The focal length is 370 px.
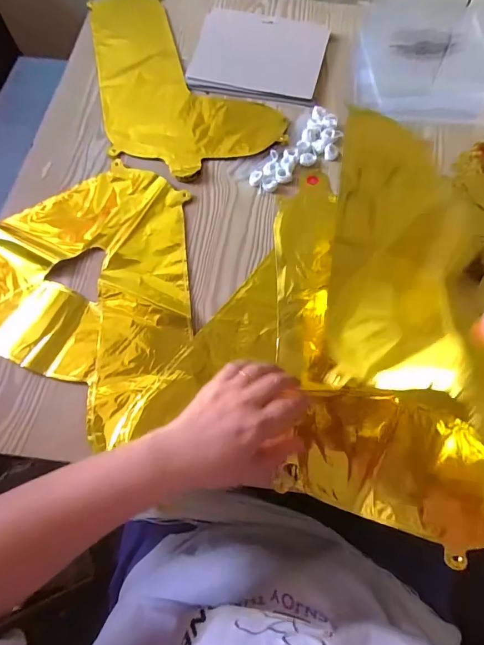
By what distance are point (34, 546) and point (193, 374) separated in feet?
0.621

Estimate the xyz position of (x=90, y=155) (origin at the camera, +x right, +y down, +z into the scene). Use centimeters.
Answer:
(-21.1, -23.3, 53.3)

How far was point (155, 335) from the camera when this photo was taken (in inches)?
16.10

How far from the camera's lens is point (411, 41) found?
0.632 meters

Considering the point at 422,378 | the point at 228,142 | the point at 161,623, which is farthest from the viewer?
the point at 228,142

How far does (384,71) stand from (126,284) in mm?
527

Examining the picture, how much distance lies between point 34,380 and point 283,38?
63.2cm

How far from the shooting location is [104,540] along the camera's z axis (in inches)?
28.61

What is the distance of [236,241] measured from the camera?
466 mm

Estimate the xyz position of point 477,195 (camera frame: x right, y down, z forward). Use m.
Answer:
(0.316, -0.170, 0.489)

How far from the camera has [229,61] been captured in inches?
23.63

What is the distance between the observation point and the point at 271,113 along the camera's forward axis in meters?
0.545

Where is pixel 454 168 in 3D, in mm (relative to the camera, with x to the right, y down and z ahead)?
(294, -213, 506)

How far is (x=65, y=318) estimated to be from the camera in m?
0.426

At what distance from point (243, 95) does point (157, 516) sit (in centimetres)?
62.2

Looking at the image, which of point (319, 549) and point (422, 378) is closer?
point (422, 378)

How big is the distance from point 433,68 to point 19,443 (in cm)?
78.9

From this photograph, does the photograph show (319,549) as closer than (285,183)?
Yes

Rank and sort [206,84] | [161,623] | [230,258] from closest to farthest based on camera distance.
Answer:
[161,623] → [230,258] → [206,84]

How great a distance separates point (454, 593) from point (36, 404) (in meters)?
0.600

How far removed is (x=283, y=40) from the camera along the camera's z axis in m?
0.607

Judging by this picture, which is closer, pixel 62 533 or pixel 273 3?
pixel 62 533

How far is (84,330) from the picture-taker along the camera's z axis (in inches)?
16.13
